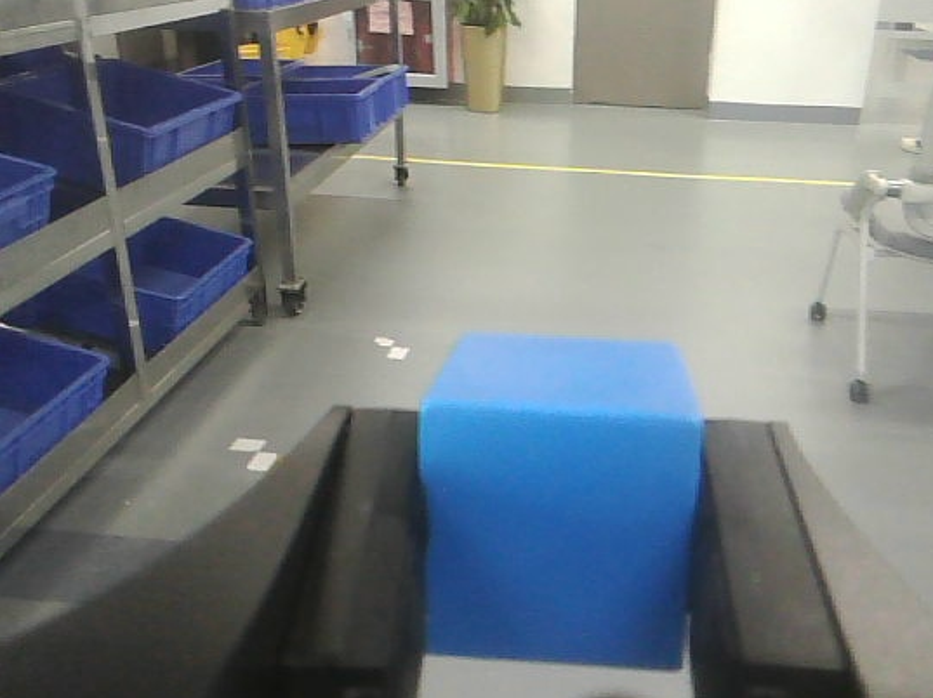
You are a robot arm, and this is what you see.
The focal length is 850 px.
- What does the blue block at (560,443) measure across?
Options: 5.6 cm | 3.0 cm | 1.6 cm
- 3.0 cm
